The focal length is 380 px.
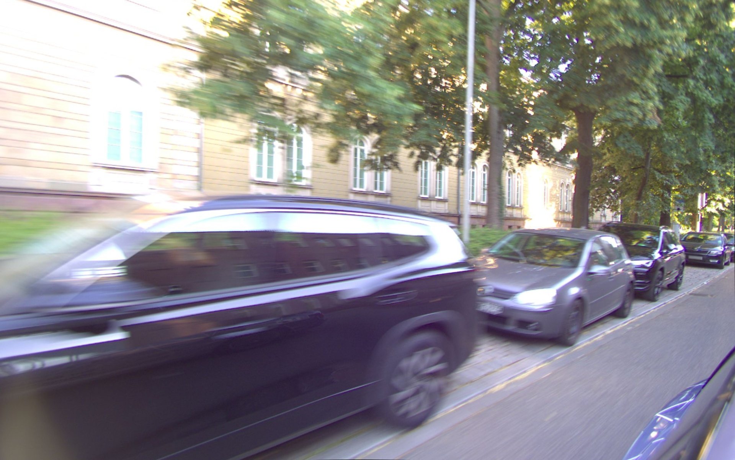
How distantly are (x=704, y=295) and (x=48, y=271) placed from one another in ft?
39.9

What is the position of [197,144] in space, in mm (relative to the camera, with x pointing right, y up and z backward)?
(-7027, 3313, -16177)

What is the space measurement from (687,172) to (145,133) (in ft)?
93.2

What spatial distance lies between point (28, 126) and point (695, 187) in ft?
109

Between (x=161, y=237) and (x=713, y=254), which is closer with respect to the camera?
(x=161, y=237)

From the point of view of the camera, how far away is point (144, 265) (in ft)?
9.99

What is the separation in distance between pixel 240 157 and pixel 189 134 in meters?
2.64

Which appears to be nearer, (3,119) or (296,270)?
(296,270)

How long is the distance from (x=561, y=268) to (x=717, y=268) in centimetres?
1483

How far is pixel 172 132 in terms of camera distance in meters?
15.6

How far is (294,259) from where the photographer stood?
381 cm

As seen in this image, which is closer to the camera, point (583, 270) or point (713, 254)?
point (583, 270)

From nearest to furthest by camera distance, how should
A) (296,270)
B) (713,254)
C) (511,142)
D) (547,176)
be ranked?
(296,270)
(511,142)
(713,254)
(547,176)

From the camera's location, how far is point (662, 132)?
17.0 meters

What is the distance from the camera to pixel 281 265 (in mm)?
3550

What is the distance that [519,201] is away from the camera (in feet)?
123

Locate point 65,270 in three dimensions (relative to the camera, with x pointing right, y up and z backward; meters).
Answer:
(-1.28, -0.19, -1.64)

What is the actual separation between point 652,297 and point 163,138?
16.8 m

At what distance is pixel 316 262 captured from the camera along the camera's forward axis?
361cm

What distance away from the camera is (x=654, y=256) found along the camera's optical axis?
8.09m

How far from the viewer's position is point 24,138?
1263 centimetres

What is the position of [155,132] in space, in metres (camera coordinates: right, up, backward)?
(-8.27, 3.55, -15.15)

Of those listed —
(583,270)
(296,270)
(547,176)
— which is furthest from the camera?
(547,176)
